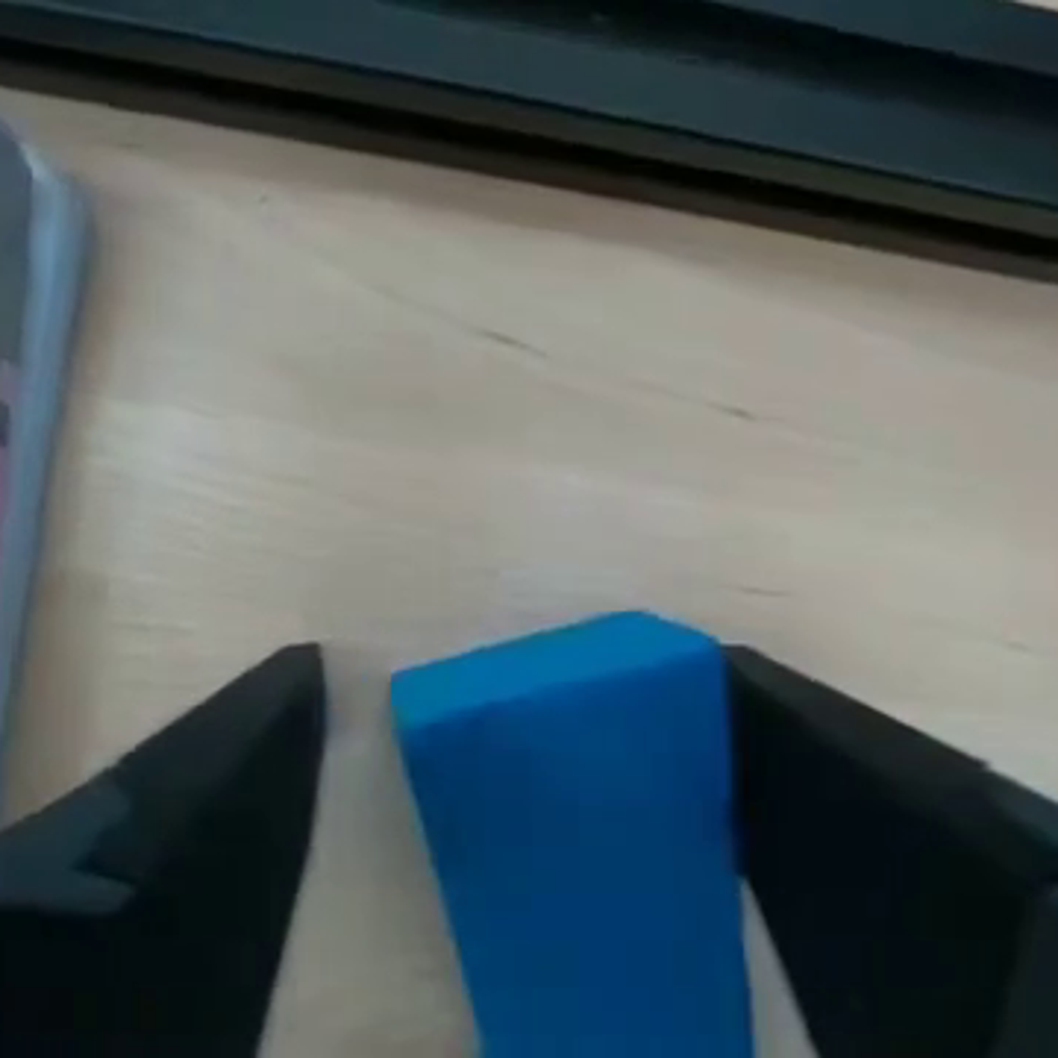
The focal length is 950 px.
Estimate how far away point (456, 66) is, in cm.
8.3
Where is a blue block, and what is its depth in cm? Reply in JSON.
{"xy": [565, 730], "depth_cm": 8.2}
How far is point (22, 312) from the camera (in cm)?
8.3
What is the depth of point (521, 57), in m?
0.08
